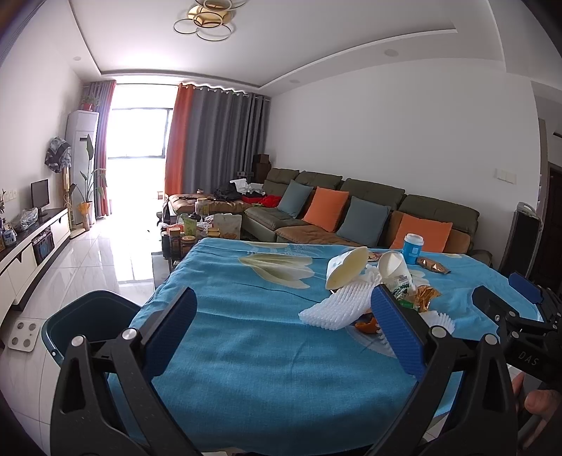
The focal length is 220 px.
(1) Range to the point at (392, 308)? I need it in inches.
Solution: About 3.4 in
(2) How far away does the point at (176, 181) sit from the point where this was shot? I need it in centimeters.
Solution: About 327.4 cm
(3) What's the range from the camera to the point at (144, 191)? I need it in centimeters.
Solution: About 318.9 cm
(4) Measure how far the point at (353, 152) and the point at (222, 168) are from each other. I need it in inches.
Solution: About 92.0 in
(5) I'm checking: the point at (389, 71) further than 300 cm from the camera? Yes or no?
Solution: No
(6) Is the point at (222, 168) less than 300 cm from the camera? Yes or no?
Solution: No
